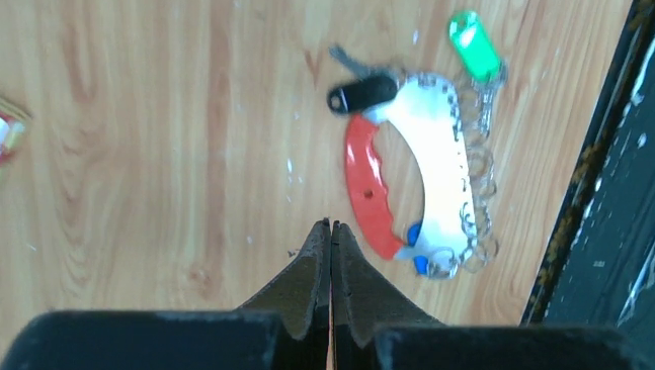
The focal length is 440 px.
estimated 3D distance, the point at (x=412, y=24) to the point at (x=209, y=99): 14.8 centimeters
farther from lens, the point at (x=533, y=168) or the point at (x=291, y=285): the point at (x=533, y=168)
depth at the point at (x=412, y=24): 28.7 centimeters
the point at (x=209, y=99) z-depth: 30.7 centimeters
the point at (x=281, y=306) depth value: 7.9 centimeters
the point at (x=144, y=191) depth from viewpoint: 33.3 centimeters
